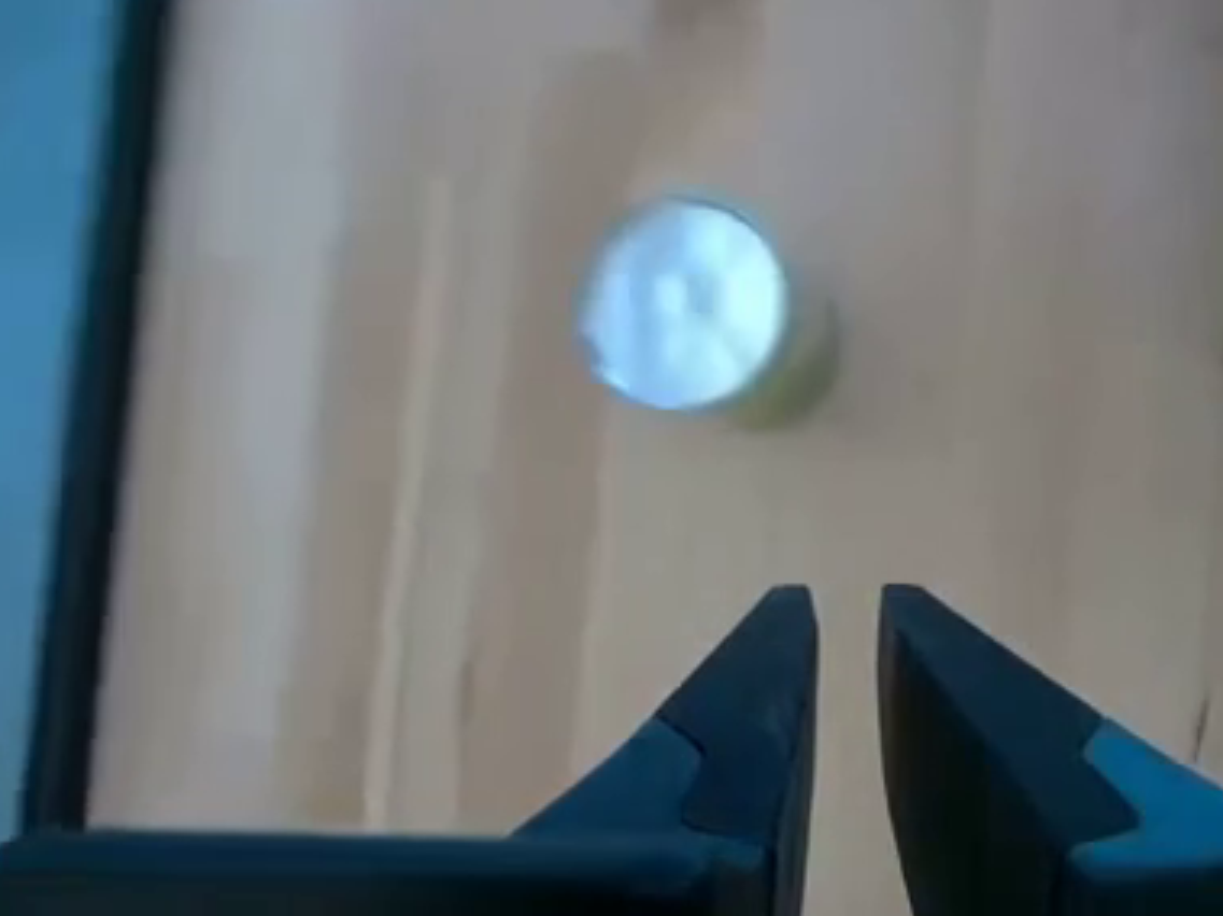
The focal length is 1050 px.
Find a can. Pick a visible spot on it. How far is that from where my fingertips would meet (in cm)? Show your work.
Where the fingertips would meet: pixel (838, 634), depth ≈ 11.0 cm
Can: pixel (708, 330), depth ≈ 32.1 cm
Ahead = object depth - fingertip depth = 32.1 - 11.0 = 21.1 cm
Right of the fingertips ≈ -2.0 cm
Down from the fingertips ≈ -5.6 cm
Distance = √(ahead² + right² + down²) = √(21.1² + (-2.0)² + (-5.6)²) = 21.9 cm
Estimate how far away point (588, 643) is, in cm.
42.9
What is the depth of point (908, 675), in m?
0.088
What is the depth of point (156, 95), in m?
0.490
